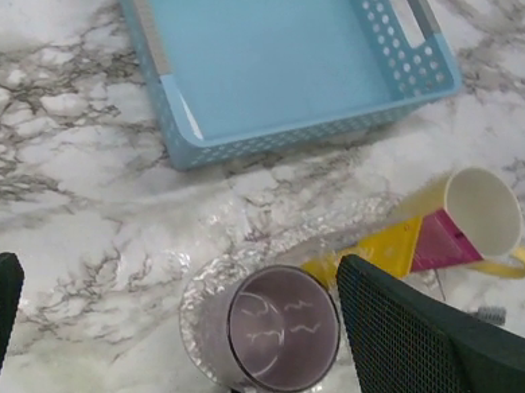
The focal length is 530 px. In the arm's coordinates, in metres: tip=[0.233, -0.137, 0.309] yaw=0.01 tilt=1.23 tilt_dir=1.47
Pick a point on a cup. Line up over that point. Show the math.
Cup: pixel (465, 194)
Where the gripper would land: (82, 345)
Gap right in the picture ≈ 0.324 m
Gap up in the picture ≈ 0.132 m
Picture right, in the arm's axes = (cos(yaw), sin(yaw)) = (cos(0.01), sin(0.01)) = (1.000, 0.010)
Picture up, in the arm's axes = (-sin(yaw), cos(yaw)) = (-0.010, 1.000)
Move = gap right × picture right + gap up × picture up = 0.324 × (1.000, 0.010) + 0.132 × (-0.010, 1.000) = (0.323, 0.135) m
Target = tip + move = (0.233, -0.137) + (0.323, 0.135) = (0.556, -0.002) m
Length of the move = √(0.323² + 0.135²) = 0.350 m
Already lined up (within 0.02 m)? 0.350 ≥ 0.02, so no
